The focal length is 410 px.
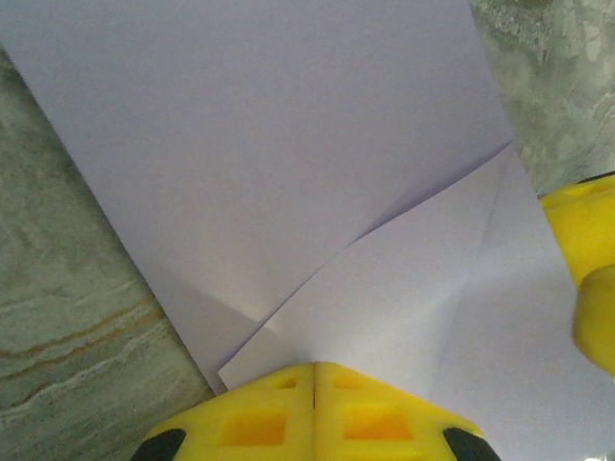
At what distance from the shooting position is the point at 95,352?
6.6 centimetres

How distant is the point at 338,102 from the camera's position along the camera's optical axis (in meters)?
0.086

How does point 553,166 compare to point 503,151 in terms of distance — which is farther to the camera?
point 553,166

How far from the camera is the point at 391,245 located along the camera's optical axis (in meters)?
0.102

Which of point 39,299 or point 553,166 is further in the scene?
point 553,166

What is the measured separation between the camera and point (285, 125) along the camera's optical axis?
0.262 feet

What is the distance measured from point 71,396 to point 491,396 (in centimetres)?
11.4

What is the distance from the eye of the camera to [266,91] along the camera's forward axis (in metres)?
0.076

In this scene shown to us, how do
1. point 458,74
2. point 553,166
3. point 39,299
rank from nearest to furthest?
point 39,299 → point 458,74 → point 553,166

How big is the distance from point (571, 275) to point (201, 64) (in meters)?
0.110

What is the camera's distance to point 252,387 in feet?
0.254

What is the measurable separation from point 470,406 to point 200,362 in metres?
0.088

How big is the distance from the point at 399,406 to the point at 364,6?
79mm

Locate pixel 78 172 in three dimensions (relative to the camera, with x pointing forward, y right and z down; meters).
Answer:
(0.061, -0.034, -0.009)

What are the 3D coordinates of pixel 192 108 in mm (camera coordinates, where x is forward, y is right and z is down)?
(69, -19, -20)

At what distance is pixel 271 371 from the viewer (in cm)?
8.8

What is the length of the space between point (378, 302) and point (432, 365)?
0.031 meters

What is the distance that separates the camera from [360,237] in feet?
0.316

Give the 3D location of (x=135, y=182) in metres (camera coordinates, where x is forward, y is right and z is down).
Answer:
(0.066, -0.027, -0.008)

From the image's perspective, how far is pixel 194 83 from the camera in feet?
0.224

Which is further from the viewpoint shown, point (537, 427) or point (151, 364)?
point (537, 427)

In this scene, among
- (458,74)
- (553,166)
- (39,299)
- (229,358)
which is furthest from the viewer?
(553,166)

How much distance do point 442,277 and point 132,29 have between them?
0.302 feet
